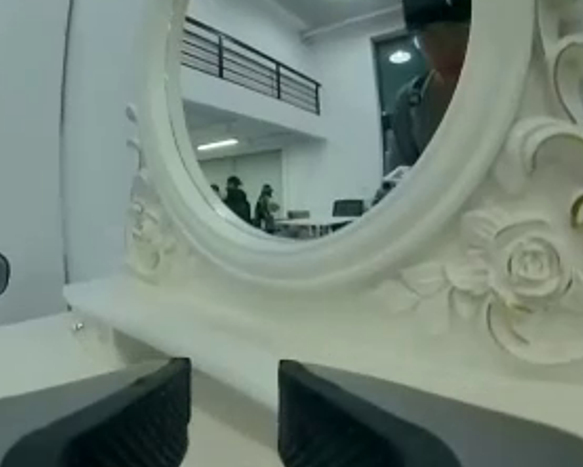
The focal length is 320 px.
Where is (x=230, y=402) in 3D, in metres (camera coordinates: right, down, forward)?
(-0.061, 0.185, 0.326)

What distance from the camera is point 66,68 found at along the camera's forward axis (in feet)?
2.747

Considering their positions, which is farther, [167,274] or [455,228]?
[167,274]

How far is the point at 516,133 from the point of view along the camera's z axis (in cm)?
22.1

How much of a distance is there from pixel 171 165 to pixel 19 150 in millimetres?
788

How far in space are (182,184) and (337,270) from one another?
26.1 cm

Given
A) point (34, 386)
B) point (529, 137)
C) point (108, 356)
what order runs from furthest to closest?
point (108, 356)
point (34, 386)
point (529, 137)

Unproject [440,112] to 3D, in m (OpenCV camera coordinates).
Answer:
(0.127, -0.098, 0.252)

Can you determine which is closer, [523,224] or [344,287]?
[523,224]

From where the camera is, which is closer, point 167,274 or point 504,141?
point 504,141

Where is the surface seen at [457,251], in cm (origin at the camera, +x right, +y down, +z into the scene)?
(13.3, 1.5, 25.0)

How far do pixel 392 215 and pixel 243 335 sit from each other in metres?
0.182

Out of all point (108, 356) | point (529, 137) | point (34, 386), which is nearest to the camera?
point (529, 137)

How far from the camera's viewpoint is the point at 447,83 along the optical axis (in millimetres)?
246

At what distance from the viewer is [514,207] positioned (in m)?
0.226

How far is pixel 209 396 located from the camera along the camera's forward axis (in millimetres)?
336

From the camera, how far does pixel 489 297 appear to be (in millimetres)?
238

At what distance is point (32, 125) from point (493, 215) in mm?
1201

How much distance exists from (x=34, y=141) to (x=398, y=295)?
113.5cm

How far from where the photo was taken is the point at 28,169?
2.704 ft

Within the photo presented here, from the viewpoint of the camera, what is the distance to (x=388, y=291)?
0.942 feet

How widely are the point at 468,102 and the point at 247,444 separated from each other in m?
0.345

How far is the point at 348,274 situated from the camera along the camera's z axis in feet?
1.011
